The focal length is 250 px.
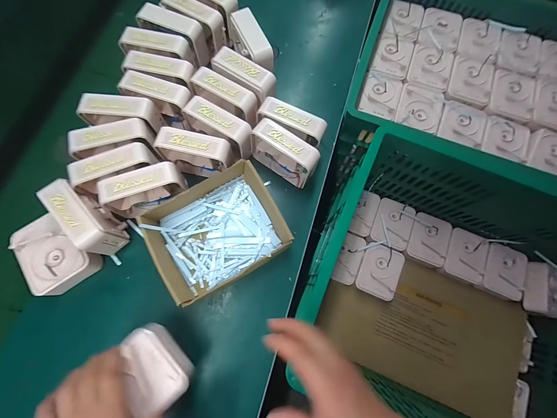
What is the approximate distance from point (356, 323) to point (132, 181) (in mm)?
600

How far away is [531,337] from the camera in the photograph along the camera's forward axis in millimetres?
652

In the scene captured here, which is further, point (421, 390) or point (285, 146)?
point (421, 390)

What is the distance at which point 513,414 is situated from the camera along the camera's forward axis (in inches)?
23.57

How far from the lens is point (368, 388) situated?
0.890 ft

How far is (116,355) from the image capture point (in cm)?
32.7

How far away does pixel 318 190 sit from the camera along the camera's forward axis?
1.712ft

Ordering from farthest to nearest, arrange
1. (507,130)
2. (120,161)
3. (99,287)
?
(507,130) → (99,287) → (120,161)

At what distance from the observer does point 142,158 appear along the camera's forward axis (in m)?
0.425

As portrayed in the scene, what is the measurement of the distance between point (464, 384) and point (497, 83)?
28.52 inches

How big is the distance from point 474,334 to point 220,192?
701mm

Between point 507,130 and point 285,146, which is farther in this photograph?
point 507,130

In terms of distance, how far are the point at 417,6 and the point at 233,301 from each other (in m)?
0.852

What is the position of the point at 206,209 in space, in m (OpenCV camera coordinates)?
(-0.140, 0.002, 0.488)

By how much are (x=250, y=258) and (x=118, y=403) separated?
25.6 centimetres

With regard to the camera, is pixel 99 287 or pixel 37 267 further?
pixel 99 287

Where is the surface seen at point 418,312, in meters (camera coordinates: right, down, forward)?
(0.352, 0.262, 0.643)

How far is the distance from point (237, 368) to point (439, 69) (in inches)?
31.16

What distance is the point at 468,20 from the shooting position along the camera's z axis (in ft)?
2.147

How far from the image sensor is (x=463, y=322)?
2.059ft

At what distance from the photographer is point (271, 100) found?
46.0cm

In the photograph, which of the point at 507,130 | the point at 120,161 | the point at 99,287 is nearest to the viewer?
the point at 120,161

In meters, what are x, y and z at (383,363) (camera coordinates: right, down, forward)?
(0.257, 0.381, 0.621)
